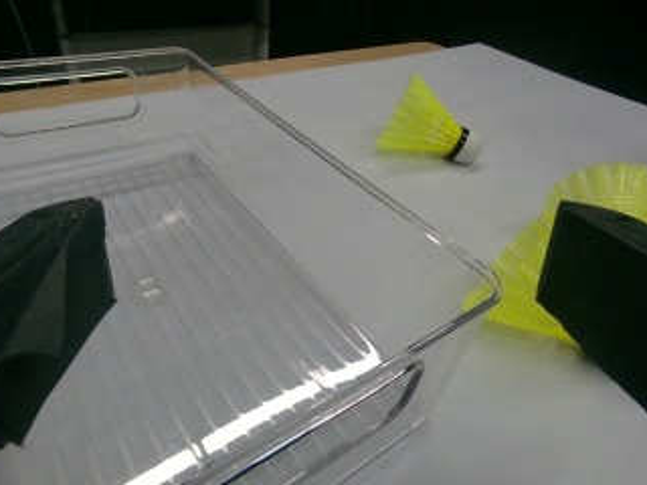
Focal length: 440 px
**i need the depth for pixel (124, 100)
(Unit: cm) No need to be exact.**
39 cm.

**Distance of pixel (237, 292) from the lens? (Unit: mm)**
229 mm.

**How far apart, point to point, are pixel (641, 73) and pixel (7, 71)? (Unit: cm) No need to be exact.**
97 cm.

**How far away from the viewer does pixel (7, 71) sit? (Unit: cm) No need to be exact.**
22 cm.

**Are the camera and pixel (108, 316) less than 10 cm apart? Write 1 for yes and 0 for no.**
0

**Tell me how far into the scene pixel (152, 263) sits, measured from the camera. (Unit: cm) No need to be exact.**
24 cm.

